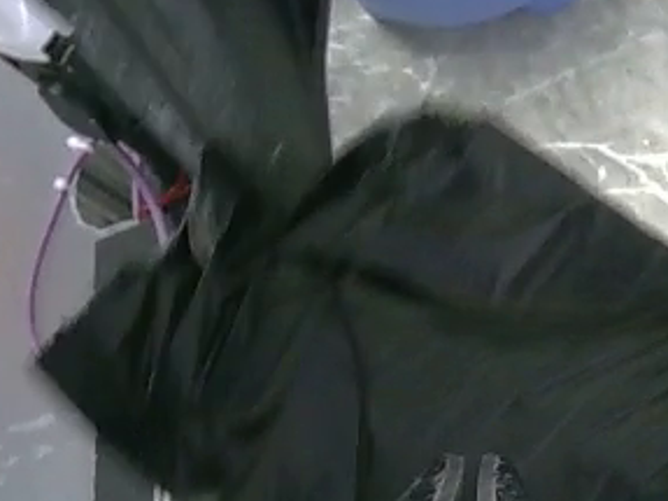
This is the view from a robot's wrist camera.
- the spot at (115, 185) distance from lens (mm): 674
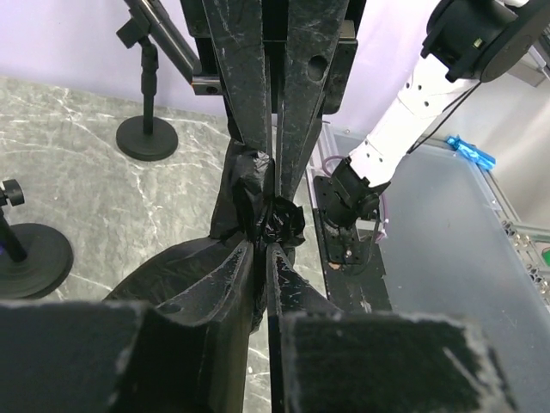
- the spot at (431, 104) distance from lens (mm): 419
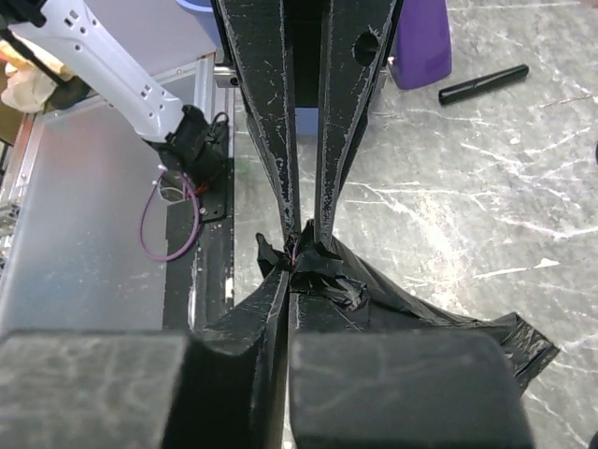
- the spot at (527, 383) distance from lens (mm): 400
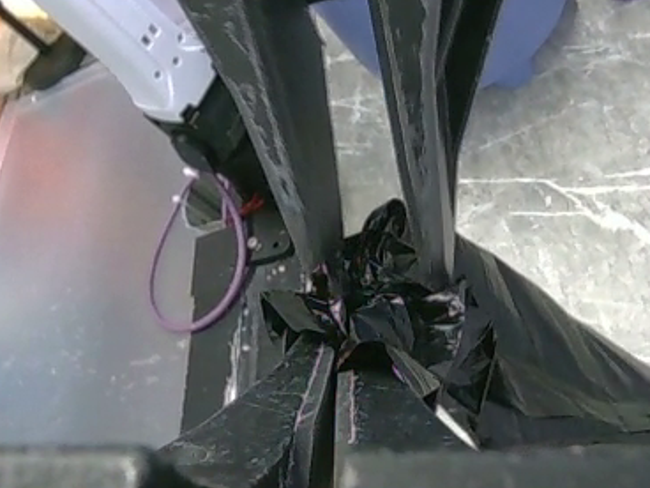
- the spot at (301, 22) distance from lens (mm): 152
